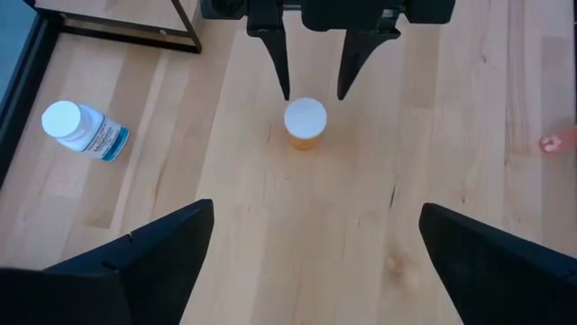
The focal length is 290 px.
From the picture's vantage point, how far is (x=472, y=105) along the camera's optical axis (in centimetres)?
38.5

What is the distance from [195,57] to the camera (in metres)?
0.40

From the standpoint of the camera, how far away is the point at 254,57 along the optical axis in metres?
0.40

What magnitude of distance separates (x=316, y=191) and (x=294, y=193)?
0.03 metres

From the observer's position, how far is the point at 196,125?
1.240ft

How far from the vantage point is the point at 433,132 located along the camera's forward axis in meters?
0.38

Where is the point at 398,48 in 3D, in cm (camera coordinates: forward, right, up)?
(40.1, 14.9, 16.1)

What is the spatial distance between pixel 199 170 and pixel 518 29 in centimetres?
48.1

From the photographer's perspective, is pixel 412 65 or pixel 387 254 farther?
pixel 412 65

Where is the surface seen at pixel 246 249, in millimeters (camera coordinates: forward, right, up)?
(347, -53, -100)

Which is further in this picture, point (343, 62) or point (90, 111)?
point (90, 111)

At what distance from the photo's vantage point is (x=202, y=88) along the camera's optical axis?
0.39 metres

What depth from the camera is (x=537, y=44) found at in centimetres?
40.3

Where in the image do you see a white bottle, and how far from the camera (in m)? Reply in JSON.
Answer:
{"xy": [86, 131], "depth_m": 0.305}

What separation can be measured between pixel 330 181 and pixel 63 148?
1.128 ft

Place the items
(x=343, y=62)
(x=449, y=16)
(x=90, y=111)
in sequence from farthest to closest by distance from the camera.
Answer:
(x=90, y=111), (x=343, y=62), (x=449, y=16)

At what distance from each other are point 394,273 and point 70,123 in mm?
387

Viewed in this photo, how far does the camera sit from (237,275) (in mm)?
341

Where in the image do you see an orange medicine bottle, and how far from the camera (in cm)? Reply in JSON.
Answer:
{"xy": [305, 124], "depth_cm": 30.9}
